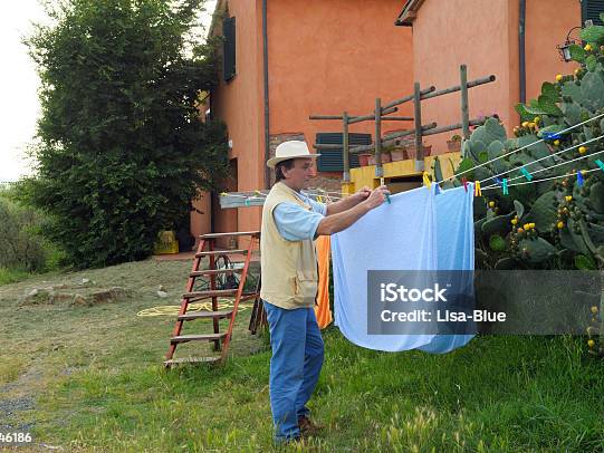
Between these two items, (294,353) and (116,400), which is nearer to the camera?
(294,353)

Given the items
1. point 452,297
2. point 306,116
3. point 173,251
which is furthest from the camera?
point 173,251

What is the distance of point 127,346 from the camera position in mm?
8675

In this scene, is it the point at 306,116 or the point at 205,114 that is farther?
the point at 205,114

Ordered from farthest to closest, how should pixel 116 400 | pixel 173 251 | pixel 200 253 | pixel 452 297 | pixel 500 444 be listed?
1. pixel 173 251
2. pixel 200 253
3. pixel 116 400
4. pixel 452 297
5. pixel 500 444

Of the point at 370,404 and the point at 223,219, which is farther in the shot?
the point at 223,219

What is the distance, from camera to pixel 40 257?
21.6 meters

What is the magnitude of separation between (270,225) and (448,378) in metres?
1.67

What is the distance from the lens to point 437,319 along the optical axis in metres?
5.07

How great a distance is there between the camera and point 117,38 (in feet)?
60.5

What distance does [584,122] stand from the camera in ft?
15.5

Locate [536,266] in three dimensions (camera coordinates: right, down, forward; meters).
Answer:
(1.81, 0.31, 5.70)

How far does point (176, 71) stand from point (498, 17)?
35.2ft

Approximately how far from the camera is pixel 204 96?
22610mm

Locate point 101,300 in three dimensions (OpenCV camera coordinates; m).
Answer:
(-3.46, 1.28, 12.77)

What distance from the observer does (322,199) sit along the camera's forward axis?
312 inches

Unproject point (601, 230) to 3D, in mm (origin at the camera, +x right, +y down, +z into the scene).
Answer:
(1949, 25, 4814)

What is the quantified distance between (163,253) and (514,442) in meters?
16.7

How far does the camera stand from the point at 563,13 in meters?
10.7

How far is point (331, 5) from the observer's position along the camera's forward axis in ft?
54.8

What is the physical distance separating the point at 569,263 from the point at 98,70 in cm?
1502

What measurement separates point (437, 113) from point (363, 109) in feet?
13.6

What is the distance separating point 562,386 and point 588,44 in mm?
2645
